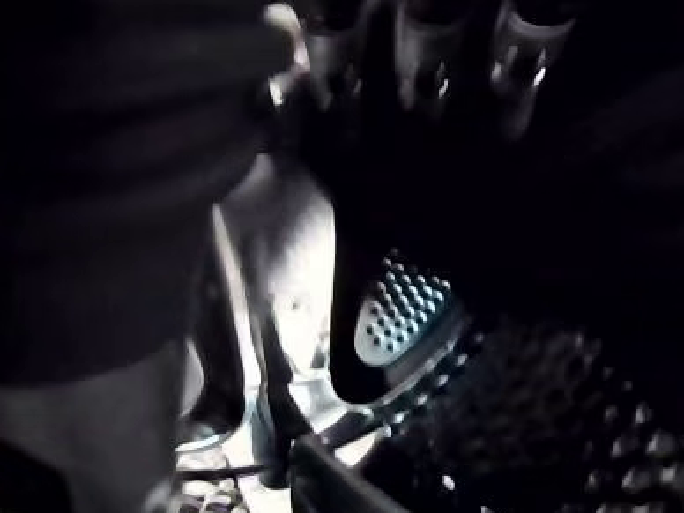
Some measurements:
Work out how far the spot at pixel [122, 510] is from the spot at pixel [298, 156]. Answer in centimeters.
7.5 cm.
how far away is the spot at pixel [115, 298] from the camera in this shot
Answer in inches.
2.5 in.
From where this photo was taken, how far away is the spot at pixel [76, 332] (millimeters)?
64 mm.
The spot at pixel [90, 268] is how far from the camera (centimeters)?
5.9 cm.
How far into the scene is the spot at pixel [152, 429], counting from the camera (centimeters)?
7.4 cm.
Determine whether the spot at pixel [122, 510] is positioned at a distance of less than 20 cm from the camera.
Yes.
